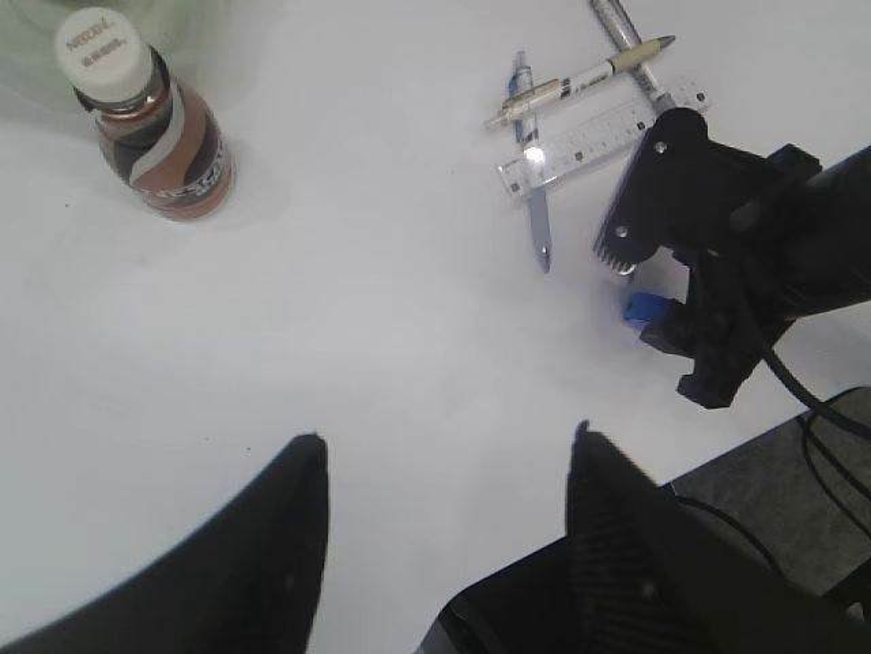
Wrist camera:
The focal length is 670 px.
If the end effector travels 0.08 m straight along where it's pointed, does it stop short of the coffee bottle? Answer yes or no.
Yes.
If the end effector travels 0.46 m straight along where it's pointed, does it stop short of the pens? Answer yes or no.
No.
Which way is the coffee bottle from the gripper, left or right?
Left.
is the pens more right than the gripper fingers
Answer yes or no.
Yes.
